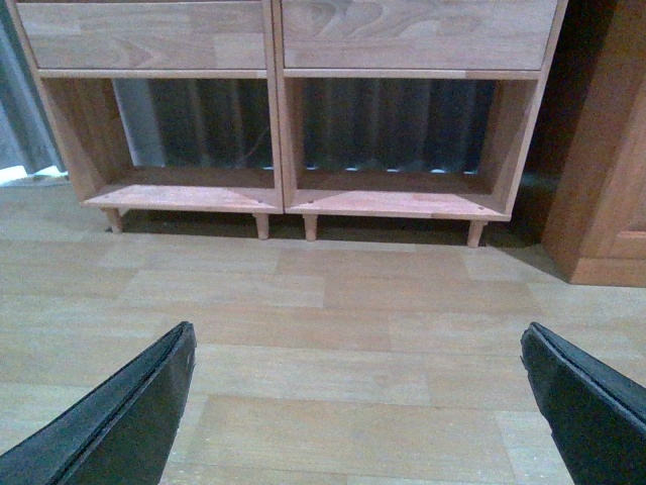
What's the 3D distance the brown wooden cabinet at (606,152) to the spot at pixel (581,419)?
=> 37.9 inches or so.
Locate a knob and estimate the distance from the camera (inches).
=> I can't find the knob in this picture.
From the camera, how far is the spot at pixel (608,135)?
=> Approximately 32.7 inches.
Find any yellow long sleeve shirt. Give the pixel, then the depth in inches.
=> I'd need a view that shows the yellow long sleeve shirt, and this one doesn't.
